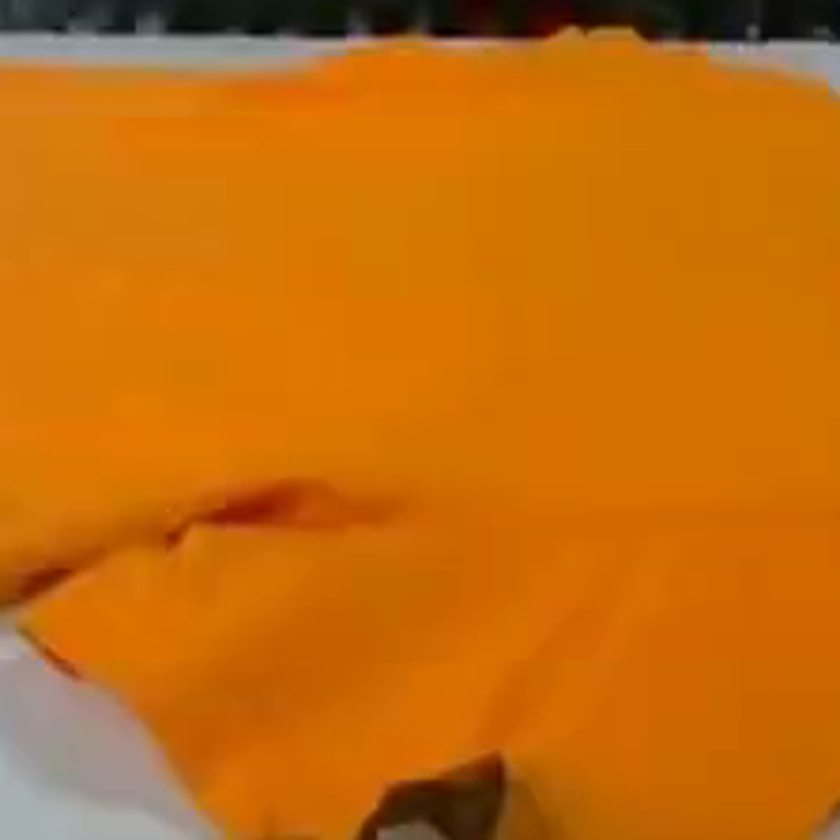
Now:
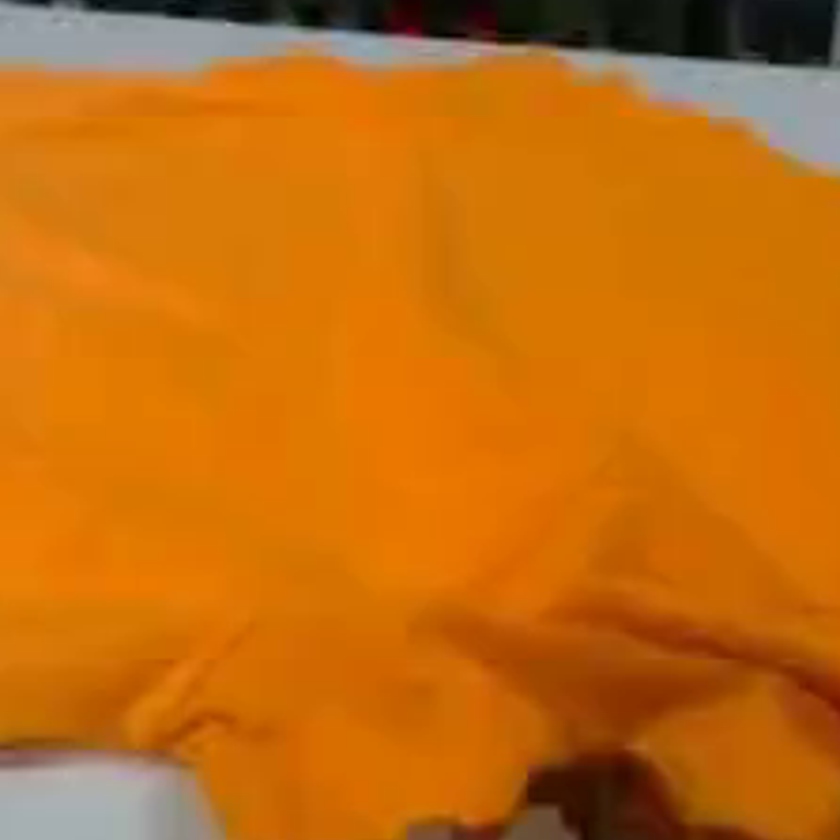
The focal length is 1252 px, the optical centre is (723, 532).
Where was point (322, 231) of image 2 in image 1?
[439, 242]
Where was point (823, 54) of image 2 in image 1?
out of view
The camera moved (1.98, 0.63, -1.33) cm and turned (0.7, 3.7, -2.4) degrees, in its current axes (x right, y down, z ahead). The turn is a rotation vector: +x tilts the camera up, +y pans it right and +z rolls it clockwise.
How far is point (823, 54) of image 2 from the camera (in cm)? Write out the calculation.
Same point in image 1: out of view, so can't triangulate
Estimated depth ≈ 147.8 cm
